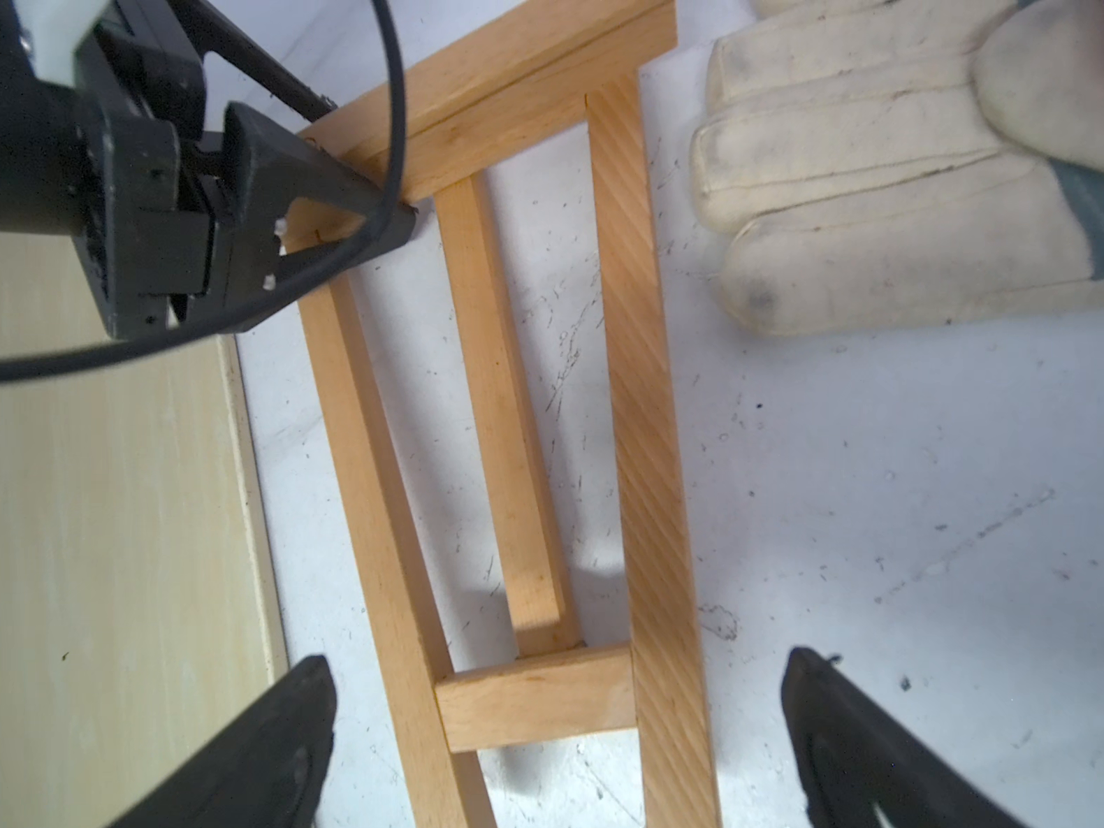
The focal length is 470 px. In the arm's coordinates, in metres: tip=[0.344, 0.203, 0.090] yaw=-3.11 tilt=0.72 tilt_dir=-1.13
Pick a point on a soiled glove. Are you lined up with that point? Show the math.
Soiled glove: at (905, 181)
Where the gripper would land if it went straight down: (623, 607)
Gap right in the picture ≈ 0.092 m
Gap up in the picture ≈ 0.124 m
Picture right, in the arm's axes = (cos(yaw), sin(yaw)) = (cos(-3.11), sin(-3.11)) = (-1.000, -0.032)
Picture up, in the arm's axes = (-sin(yaw), cos(yaw)) = (0.032, -1.000)
Move = gap right · picture right + gap up · picture up = 0.092 · (-1.000, -0.032) + 0.124 · (0.032, -1.000) = (-0.088, -0.127) m
New position = tip + move = (0.344, 0.203) + (-0.088, -0.127) = (0.256, 0.076) m
Distance to move = √((-0.088)² + (-0.127)²) = 0.155 m
Lined up (within 0.02 m)? 0.155 ≥ 0.02, so no
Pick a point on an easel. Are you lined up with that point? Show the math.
Easel: at (640, 434)
Where the gripper would land if it went straight down: (623, 607)
Gap right in the picture ≈ 0.012 m
Gap up in the picture ≈ 0.052 m
Picture right, in the arm's axes = (cos(yaw), sin(yaw)) = (cos(-3.11), sin(-3.11)) = (-1.000, -0.032)
Picture up, in the arm's axes = (-sin(yaw), cos(yaw)) = (0.032, -1.000)
Move = gap right · picture right + gap up · picture up = 0.012 · (-1.000, -0.032) + 0.052 · (0.032, -1.000) = (-0.010, -0.052) m
New position = tip + move = (0.344, 0.203) + (-0.010, -0.052) = (0.334, 0.151) m
Distance to move = √((-0.010)² + (-0.052)²) = 0.053 m
Lined up (within 0.02 m)? 0.053 ≥ 0.02, so no
